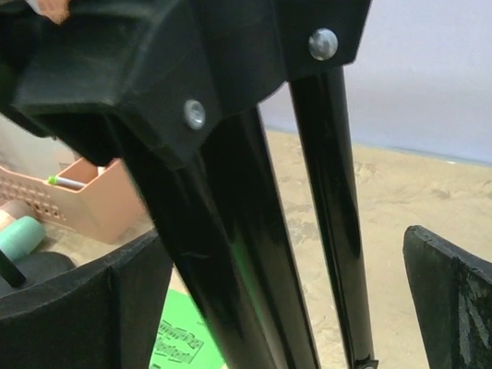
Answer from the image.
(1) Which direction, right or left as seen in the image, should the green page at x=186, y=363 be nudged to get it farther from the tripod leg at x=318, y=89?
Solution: Left.
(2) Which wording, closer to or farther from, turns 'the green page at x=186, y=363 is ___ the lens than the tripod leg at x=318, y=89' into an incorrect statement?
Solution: Closer to.
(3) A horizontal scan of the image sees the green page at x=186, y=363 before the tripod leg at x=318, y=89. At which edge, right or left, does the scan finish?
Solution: Right.
